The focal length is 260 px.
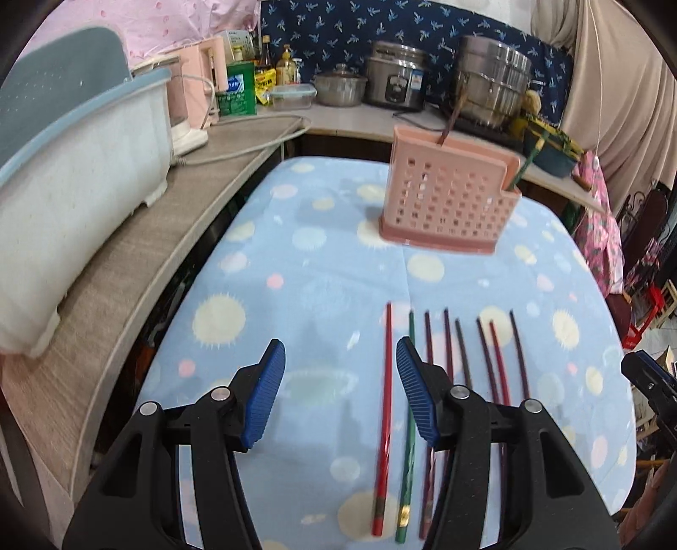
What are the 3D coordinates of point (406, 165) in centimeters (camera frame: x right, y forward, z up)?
(7.7, 27.4, 12.5)

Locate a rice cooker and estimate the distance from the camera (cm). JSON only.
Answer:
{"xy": [394, 82], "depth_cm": 69.1}

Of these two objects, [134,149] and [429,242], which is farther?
[429,242]

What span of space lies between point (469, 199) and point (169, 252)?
0.36 m

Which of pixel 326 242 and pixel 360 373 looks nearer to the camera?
pixel 360 373

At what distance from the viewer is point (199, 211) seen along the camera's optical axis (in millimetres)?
285

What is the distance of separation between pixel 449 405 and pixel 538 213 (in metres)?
0.61

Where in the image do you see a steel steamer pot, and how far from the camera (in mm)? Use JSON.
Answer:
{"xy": [493, 81], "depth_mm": 533}

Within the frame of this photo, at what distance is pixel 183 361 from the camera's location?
224 mm

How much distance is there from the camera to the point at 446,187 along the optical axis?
28.2 cm

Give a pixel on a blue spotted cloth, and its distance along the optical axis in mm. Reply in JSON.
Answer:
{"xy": [304, 271], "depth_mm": 312}

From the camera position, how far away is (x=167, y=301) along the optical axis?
26.0cm

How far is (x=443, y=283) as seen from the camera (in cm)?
30.9

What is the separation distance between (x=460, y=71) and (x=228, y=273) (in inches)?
35.68

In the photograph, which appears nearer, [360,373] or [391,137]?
[360,373]

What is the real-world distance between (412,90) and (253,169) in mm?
692

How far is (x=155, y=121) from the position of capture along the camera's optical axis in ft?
0.73

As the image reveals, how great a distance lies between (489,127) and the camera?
0.67 meters

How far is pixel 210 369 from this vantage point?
0.730 feet

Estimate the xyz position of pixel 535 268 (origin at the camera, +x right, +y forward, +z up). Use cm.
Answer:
(32.1, 33.9, 1.0)

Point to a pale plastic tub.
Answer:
(71, 177)

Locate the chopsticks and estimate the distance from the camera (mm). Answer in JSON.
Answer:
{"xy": [429, 465], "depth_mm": 172}
